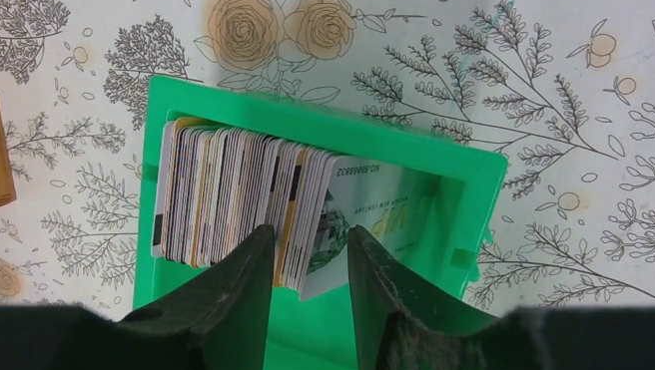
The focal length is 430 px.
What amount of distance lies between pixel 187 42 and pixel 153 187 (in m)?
0.097

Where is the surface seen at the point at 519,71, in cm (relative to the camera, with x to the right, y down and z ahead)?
(8.4, -5.0, 19.1)

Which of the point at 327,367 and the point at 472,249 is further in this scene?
the point at 327,367

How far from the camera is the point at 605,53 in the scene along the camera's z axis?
0.598 ft

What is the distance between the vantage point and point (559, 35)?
0.603ft

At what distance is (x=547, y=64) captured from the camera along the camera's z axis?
188mm

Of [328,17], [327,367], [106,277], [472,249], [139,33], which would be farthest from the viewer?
[106,277]

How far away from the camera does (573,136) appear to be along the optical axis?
19.4 cm

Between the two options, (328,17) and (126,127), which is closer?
(328,17)

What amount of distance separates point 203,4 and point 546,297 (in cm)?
22.5

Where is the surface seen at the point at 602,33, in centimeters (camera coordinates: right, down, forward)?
(11.4, -6.3, 18.0)

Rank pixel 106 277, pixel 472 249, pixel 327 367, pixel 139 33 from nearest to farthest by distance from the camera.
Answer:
pixel 472 249 < pixel 139 33 < pixel 327 367 < pixel 106 277

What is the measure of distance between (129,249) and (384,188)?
0.181 meters

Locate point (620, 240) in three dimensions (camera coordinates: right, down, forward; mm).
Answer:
(135, 26, 203)

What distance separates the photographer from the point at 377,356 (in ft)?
0.248

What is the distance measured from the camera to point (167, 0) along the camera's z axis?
0.214 meters

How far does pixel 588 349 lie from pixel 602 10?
0.192 meters

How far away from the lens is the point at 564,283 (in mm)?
214

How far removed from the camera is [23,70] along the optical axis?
0.243 meters

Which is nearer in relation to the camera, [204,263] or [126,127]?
[204,263]

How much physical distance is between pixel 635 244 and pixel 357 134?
6.03 inches

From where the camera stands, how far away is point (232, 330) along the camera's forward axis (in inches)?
2.83

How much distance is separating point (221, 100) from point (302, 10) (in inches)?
3.31
